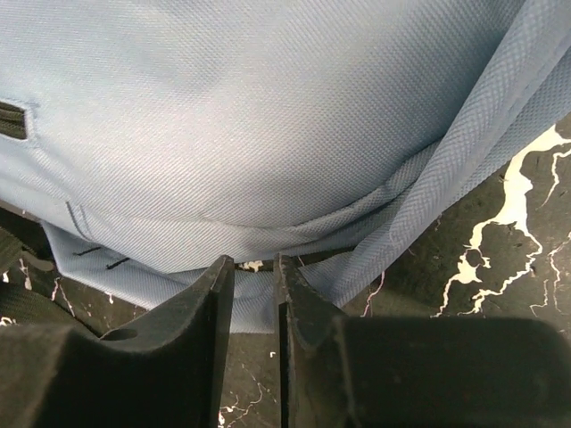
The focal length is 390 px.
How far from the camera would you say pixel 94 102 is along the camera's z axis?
138 millimetres

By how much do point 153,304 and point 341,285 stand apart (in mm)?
95

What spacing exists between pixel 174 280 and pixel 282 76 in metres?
0.115

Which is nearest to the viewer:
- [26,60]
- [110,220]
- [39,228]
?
[26,60]

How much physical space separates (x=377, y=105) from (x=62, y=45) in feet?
0.358

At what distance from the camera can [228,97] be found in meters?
0.124

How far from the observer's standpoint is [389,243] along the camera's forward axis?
0.450ft

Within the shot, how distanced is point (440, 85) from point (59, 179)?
15.3 cm

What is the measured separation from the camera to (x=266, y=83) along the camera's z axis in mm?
120

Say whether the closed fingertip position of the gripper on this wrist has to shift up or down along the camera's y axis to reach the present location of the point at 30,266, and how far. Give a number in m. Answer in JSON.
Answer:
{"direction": "down", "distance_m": 0.023}

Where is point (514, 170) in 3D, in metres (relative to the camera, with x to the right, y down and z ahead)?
(0.082, -0.016, 0.141)

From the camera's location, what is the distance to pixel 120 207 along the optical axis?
0.517ft

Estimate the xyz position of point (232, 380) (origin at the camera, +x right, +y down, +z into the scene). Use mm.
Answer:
(-33, 102, 235)

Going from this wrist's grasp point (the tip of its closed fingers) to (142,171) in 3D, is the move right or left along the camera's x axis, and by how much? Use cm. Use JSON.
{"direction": "left", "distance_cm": 4.0}

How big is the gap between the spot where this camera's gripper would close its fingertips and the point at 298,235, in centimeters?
2.1

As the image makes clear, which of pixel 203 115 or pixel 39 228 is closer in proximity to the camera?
pixel 203 115

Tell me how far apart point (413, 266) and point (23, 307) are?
1.062ft

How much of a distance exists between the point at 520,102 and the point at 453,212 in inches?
2.20

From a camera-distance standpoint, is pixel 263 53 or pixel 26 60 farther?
pixel 26 60

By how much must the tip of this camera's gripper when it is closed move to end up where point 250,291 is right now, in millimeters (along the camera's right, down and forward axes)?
(-3, 16, 25)

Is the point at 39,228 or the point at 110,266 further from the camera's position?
the point at 39,228

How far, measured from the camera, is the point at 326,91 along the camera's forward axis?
0.381 ft

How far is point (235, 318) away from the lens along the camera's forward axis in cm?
17.3

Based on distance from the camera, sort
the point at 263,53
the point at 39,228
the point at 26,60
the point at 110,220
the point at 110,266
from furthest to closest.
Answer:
the point at 39,228
the point at 110,266
the point at 110,220
the point at 26,60
the point at 263,53

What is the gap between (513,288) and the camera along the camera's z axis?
0.152 m

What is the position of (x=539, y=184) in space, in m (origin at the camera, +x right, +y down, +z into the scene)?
(0.089, -0.011, 0.139)

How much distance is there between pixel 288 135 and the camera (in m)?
0.125
